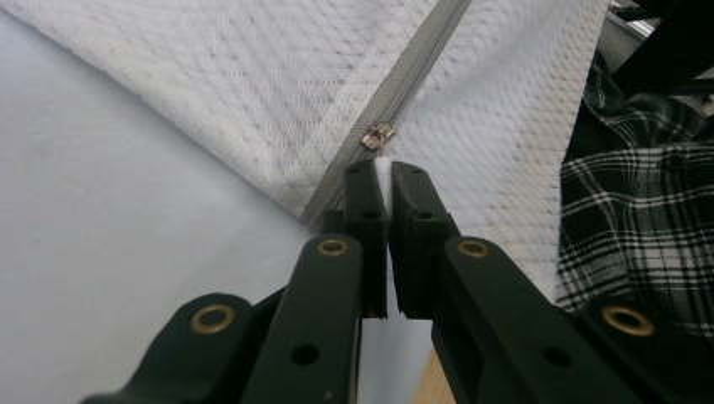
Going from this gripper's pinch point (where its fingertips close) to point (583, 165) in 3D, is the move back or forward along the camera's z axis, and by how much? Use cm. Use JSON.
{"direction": "forward", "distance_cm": 14.5}

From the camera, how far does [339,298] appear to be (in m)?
0.063

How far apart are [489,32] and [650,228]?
0.181 metres

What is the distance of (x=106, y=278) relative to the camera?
9.6cm

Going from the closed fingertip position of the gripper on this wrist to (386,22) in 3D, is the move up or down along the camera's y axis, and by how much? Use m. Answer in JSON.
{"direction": "up", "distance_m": 0.076}

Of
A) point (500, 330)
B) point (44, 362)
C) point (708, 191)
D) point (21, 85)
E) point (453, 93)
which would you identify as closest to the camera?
point (500, 330)

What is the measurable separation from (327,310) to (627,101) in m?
0.395

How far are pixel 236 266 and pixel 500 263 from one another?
74 mm

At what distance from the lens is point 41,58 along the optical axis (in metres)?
0.114

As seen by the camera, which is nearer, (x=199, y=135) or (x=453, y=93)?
(x=199, y=135)

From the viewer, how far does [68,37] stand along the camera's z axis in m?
0.118

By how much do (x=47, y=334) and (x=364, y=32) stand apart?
0.139m

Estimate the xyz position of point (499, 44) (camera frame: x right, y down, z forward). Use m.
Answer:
(0.067, -0.074, 0.171)

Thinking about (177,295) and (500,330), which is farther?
(177,295)

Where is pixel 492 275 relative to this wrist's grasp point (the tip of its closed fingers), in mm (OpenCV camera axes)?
(15, 12, -44)

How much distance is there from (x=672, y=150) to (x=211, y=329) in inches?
12.49

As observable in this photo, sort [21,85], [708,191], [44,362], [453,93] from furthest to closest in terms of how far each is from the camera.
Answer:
[708,191] → [453,93] → [21,85] → [44,362]

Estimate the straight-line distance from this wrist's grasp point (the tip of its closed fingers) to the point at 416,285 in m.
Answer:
0.033

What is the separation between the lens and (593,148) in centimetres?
27.6

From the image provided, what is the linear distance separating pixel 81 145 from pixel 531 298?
124 mm

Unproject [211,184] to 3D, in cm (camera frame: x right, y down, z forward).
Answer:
(-4.7, -0.6, 11.7)

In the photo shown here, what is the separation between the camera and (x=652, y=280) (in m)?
0.226

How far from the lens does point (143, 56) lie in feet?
0.407

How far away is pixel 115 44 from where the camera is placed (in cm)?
12.2

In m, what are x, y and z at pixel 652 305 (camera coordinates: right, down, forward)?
(0.182, 0.064, 0.223)

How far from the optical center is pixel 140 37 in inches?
4.96

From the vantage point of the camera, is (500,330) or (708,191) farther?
(708,191)
